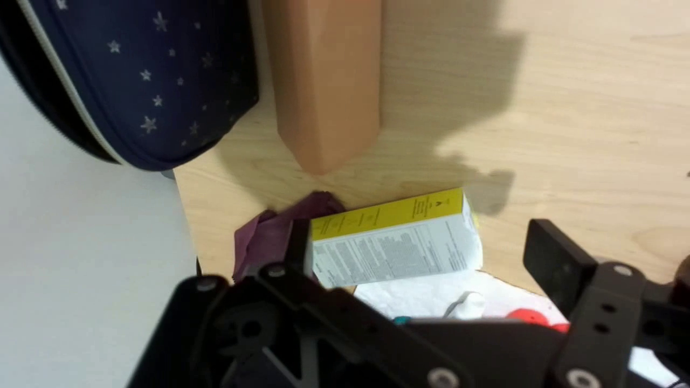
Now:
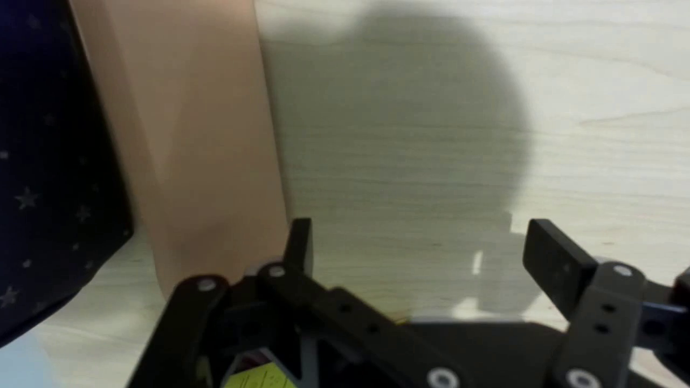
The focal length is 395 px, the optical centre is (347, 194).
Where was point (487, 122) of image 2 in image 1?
[553, 31]
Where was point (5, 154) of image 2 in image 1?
[198, 26]
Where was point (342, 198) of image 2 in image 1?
[424, 85]
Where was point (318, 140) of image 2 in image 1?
[414, 36]
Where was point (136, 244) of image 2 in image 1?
[258, 109]
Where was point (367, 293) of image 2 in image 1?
[431, 165]
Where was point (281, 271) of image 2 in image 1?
on the gripper
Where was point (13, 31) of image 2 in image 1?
out of view
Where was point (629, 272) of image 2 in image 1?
on the gripper
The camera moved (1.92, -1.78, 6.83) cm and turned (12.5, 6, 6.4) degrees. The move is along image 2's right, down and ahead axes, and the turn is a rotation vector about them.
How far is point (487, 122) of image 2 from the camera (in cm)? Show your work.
In image 1: (553, 31)
Lens distortion: small
With the camera's turn undone = (553, 31) rotated by (-12.5, -6, -6.4) degrees = (479, 113)
Disparity in y = 113 - 122 = -9 px, too small to triangulate
Depth: about 16.8 cm
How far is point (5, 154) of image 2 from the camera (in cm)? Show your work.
In image 1: (198, 26)
Lens distortion: small
With the camera's turn undone = (198, 26) rotated by (-12.5, -6, -6.4) degrees = (147, 134)
Disparity in x = 147 - 5 = 142 px
Pixels from centre = 147 - 347 = -200 px
Depth = (focal length * move right - pixels from centre * move ahead) / disparity = (395 * 1.92 - (-200) * 6.83) / 142 = (758.4 - (-1366)) / 142 = 2124.4 / 142 = 15.0 cm
